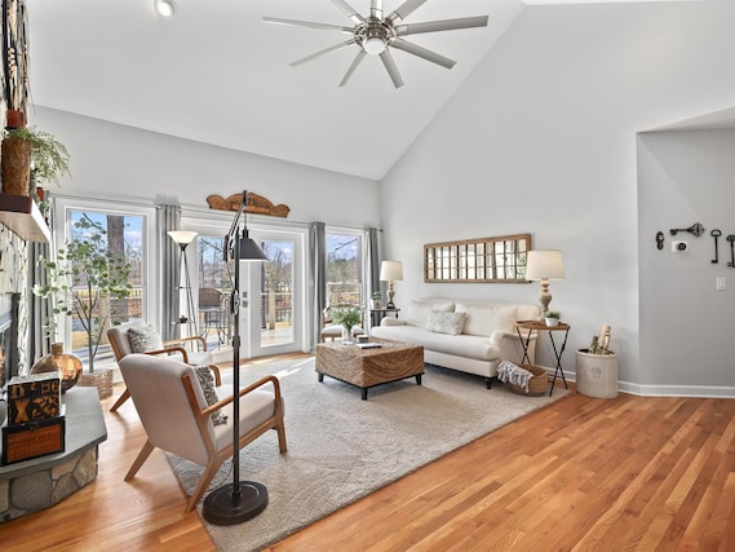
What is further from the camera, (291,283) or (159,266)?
(291,283)

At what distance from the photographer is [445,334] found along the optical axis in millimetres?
4909

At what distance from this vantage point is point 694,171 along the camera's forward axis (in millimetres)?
3789

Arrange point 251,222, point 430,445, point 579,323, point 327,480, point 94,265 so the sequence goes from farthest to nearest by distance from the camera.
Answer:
point 251,222
point 579,323
point 94,265
point 430,445
point 327,480

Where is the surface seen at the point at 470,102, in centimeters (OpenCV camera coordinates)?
(151, -254, 545)

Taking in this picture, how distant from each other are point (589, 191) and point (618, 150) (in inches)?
19.1

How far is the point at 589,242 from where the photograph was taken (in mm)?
4318

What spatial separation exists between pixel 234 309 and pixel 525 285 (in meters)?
4.04

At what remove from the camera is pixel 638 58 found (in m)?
3.86

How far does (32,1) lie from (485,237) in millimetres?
5397

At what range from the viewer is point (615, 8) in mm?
3932

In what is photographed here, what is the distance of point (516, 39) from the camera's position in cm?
478

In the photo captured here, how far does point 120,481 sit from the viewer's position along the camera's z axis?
2.26 metres

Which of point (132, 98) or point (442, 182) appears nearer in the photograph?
point (132, 98)

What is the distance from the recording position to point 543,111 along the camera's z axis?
466cm

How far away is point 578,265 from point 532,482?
2.95m

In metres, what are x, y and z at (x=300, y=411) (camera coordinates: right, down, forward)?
(-0.62, 1.25, 3.38)

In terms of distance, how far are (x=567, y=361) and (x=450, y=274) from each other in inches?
80.1

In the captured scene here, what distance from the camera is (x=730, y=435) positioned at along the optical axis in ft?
9.58

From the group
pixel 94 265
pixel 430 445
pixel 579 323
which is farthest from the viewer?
pixel 579 323

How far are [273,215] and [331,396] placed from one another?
302cm

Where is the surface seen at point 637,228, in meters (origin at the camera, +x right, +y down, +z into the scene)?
(2.81, -0.50, 3.93)

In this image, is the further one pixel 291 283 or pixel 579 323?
pixel 291 283
